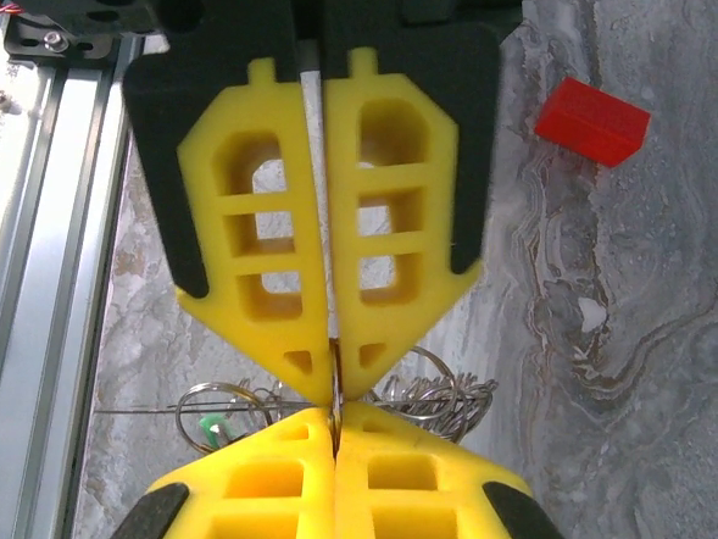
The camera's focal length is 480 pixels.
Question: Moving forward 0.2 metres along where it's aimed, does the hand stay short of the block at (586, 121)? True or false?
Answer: true

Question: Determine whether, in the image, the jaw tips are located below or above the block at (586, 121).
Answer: below

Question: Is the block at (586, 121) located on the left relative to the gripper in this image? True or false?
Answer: false

